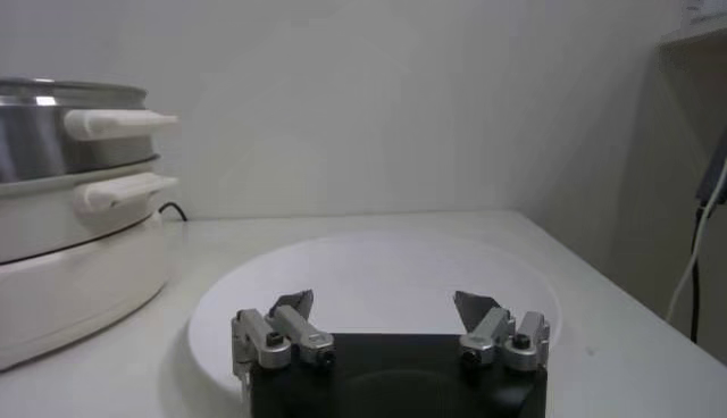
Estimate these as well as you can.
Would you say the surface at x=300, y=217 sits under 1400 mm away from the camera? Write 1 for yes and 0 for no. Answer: 1
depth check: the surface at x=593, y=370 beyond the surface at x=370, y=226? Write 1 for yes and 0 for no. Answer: 0
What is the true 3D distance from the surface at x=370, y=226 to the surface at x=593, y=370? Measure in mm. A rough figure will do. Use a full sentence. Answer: The distance of the surface at x=370, y=226 from the surface at x=593, y=370 is about 397 mm.
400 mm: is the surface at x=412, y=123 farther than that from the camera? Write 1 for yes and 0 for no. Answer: 1
